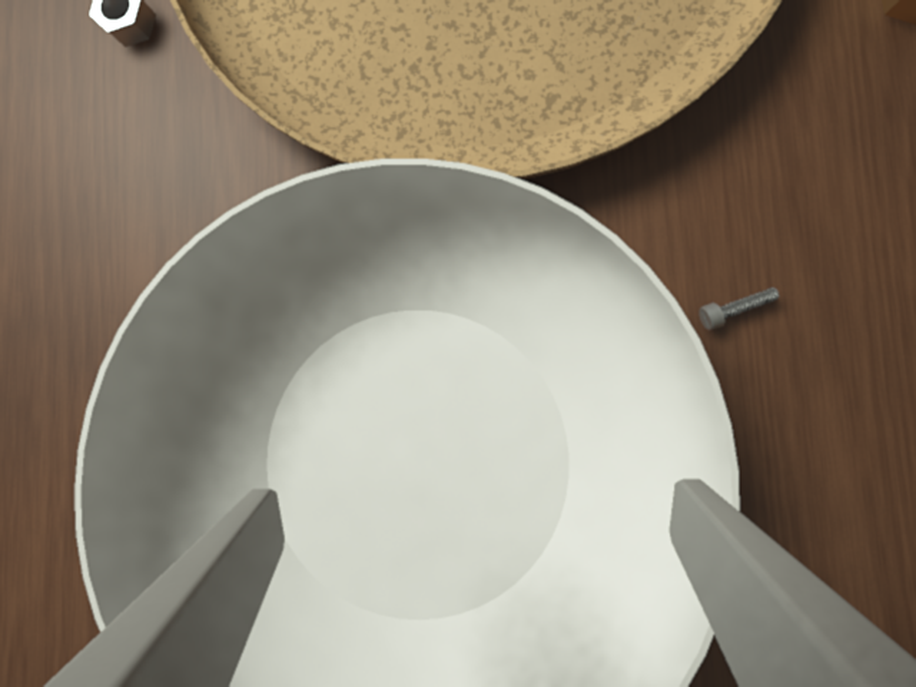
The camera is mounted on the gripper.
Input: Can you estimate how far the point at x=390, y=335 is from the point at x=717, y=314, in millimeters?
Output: 98 millimeters
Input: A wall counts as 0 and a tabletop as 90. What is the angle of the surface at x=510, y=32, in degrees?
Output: 90 degrees
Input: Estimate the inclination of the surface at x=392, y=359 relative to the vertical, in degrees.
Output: 90 degrees
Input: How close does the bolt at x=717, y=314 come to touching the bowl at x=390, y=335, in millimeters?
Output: 28 millimeters
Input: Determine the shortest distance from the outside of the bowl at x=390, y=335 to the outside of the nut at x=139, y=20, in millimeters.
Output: 98 millimeters
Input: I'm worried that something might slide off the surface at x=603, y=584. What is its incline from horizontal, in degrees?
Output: 31 degrees
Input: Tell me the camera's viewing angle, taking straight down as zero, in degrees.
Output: 7 degrees
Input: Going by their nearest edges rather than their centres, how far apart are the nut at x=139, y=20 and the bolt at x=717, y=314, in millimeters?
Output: 207 millimeters
